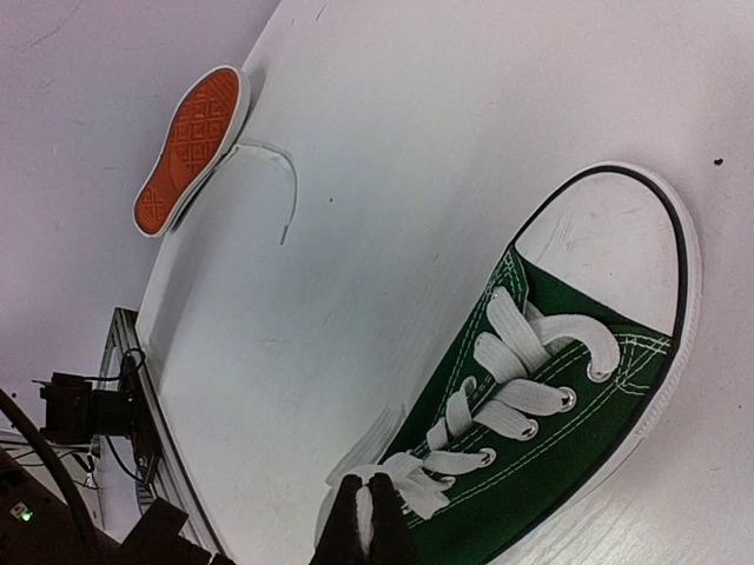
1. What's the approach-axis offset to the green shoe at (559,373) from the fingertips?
38 mm.
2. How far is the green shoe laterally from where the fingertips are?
Right: 63 mm.
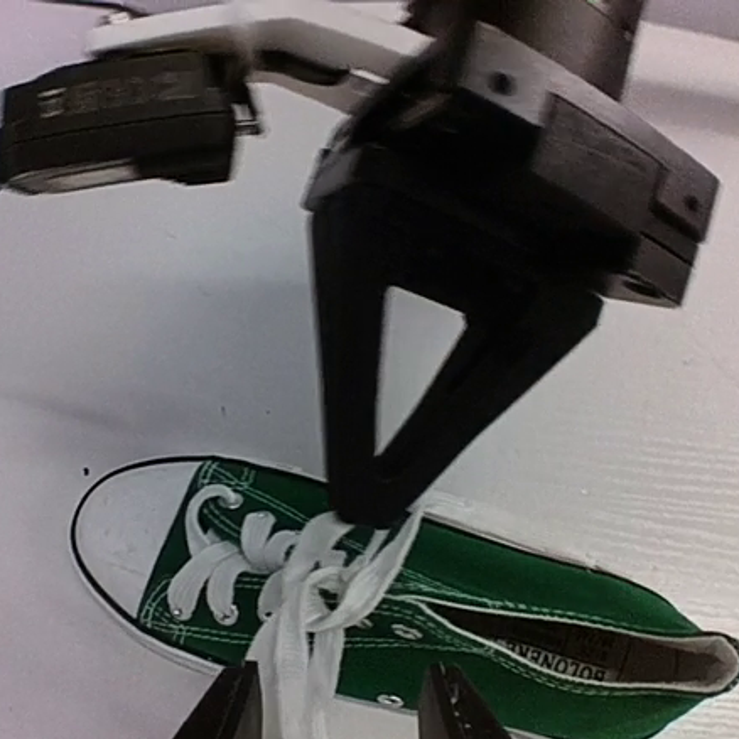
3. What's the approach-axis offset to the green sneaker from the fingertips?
41 mm.
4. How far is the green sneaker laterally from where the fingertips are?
Right: 71 mm.
